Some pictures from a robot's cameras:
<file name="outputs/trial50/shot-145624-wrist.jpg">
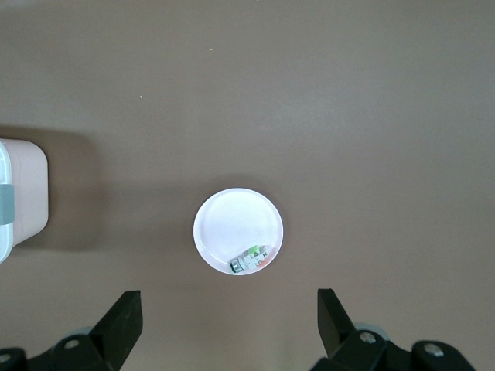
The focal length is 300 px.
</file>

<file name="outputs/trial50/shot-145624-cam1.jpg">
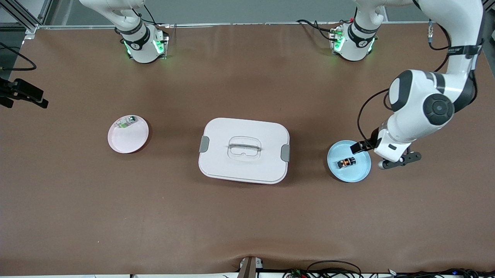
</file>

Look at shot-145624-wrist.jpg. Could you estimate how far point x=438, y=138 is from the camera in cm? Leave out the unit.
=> 60.0
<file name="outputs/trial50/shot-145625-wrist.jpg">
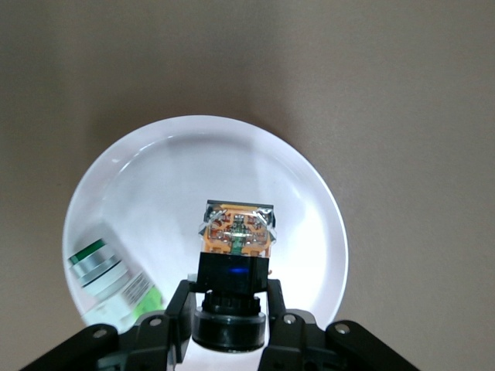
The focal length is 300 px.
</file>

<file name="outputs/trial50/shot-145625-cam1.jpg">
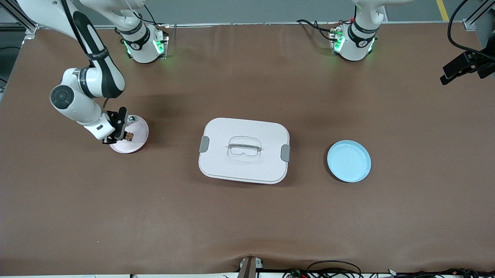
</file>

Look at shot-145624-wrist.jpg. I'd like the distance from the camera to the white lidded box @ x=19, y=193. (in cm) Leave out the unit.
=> 51.0
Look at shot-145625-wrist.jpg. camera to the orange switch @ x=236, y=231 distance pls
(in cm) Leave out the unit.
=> 14.6
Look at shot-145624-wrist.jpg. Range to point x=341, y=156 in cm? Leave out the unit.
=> 60.7
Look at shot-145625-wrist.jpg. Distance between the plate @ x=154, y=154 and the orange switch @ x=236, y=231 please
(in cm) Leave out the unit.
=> 8.9
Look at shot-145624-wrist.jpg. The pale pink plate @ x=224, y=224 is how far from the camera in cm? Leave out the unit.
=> 62.8
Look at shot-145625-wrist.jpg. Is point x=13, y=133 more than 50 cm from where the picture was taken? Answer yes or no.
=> No
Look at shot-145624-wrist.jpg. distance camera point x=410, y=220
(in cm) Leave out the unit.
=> 62.4
